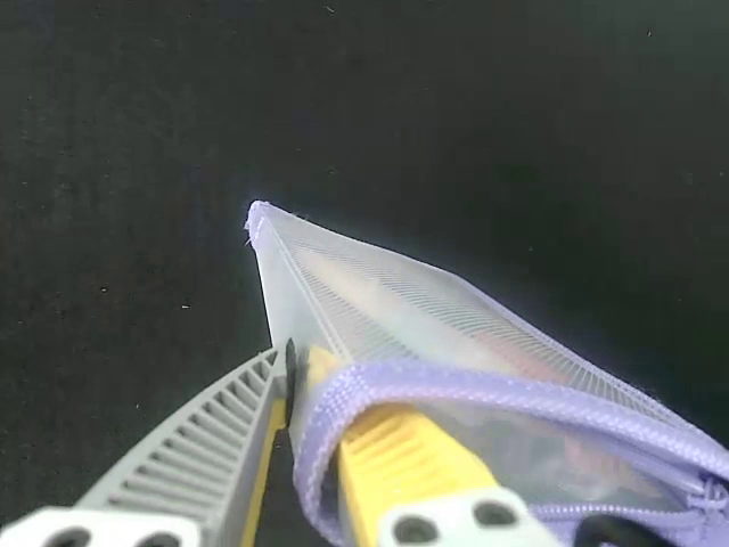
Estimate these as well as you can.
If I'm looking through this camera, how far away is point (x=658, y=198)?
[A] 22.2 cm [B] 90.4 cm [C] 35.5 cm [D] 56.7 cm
[C] 35.5 cm
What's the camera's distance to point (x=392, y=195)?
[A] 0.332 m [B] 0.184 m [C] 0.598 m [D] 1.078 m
[A] 0.332 m
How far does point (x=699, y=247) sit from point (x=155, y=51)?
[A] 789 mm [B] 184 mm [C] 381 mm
[C] 381 mm
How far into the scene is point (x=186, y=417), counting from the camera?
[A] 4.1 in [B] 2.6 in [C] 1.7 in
[A] 4.1 in
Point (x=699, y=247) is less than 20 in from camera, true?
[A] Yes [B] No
[A] Yes
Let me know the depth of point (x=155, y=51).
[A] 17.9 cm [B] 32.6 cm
[B] 32.6 cm
